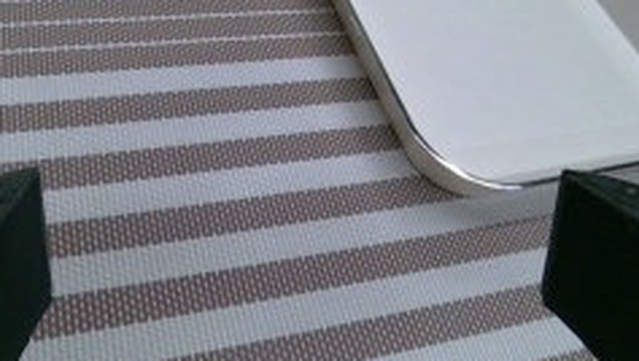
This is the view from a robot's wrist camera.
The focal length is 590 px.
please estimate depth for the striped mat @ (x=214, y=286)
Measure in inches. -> Around 6.7in.
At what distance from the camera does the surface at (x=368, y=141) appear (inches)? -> That's 8.5in.
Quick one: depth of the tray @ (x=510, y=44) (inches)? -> The depth is 10.5in.
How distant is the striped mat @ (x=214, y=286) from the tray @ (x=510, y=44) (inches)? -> It comes to 6.8in.
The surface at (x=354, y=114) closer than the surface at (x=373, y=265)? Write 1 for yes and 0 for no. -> 0
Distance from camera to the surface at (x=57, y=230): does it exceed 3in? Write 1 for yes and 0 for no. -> 1
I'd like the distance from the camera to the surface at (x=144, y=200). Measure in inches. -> Around 7.0in.
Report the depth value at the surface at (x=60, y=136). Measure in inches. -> About 7.1in from the camera.
